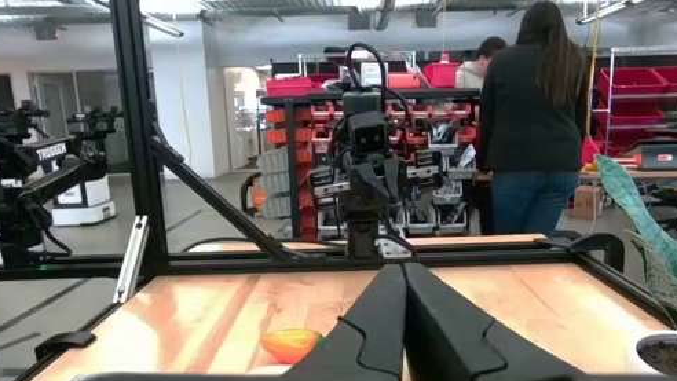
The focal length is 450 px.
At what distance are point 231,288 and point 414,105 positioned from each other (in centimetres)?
165.2

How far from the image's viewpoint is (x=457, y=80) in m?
2.276

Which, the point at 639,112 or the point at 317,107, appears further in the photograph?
the point at 639,112

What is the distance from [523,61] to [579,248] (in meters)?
1.099

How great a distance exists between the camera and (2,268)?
0.759 metres

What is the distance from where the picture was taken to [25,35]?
4.781 meters

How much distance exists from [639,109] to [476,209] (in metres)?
2.069

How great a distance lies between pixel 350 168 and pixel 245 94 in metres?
4.693

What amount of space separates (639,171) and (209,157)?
13.384ft

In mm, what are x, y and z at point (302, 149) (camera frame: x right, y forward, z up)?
(-209, 2631, 238)

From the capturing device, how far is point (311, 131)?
8.560 ft

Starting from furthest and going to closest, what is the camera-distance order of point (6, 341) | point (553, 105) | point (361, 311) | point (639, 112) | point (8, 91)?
point (8, 91)
point (639, 112)
point (6, 341)
point (553, 105)
point (361, 311)

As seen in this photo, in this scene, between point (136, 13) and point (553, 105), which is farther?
point (553, 105)

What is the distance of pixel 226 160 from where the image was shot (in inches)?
200.56

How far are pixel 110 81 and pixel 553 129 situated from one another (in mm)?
4654

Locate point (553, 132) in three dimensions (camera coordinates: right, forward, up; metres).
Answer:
(0.782, 1.593, 0.209)

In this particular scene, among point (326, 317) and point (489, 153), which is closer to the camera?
point (326, 317)

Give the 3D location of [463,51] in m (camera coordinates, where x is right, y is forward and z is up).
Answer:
(1.294, 4.622, 1.438)

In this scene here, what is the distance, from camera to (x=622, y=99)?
129.77 inches

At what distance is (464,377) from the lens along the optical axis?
59 millimetres

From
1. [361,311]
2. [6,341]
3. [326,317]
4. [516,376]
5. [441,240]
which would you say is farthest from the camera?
[6,341]

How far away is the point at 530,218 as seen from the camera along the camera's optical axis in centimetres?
169.7

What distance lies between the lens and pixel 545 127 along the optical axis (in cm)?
159.7
